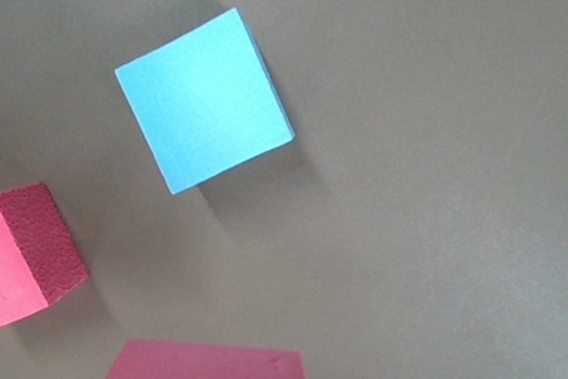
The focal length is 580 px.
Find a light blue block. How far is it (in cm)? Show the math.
Pixel: (200, 94)
Edge pixels: (175, 39), (234, 164)
Size in the image = sqrt((234 - 175)**2 + (164 - 39)**2) = 138 px
Actual size ~ 5.8 cm
Depth = focal length * actual size / size in the image = 580 * 5.8 / 138 = 24.4 cm
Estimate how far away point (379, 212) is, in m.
0.311
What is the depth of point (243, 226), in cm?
32.1
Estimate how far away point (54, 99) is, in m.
0.316
